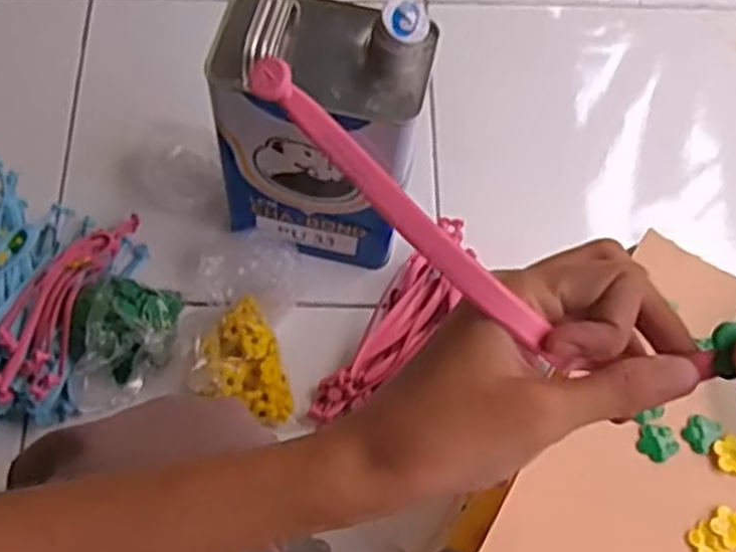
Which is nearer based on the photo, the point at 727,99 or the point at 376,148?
the point at 376,148

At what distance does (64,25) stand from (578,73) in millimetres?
588

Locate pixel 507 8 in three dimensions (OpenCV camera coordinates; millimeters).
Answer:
(163, -317, 959)

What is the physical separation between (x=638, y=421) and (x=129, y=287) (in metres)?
0.442

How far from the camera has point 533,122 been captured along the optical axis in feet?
3.041

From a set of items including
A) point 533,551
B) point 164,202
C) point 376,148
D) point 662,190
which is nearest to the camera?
point 533,551

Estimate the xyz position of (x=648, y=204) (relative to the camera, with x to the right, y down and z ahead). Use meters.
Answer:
(0.306, -0.077, 0.885)

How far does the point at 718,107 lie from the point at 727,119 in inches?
0.68

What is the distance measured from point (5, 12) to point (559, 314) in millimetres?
813

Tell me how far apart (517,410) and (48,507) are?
0.518 feet

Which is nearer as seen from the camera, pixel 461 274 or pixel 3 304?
pixel 461 274

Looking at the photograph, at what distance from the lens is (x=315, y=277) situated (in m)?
0.748

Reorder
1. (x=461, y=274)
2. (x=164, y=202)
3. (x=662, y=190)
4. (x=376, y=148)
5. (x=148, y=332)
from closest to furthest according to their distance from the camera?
(x=461, y=274) < (x=376, y=148) < (x=148, y=332) < (x=164, y=202) < (x=662, y=190)

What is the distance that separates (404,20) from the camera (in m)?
0.591

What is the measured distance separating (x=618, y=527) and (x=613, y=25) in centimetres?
67.3

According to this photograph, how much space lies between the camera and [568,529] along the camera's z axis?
455 mm

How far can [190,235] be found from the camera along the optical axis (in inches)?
30.65

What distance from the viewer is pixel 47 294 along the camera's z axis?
684 mm

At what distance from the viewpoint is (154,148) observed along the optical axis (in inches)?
30.93

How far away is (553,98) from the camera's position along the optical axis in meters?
0.933

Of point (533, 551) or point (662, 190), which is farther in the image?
point (662, 190)

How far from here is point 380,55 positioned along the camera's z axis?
0.615 m

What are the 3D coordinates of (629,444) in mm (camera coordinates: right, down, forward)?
(159, 104, 481)
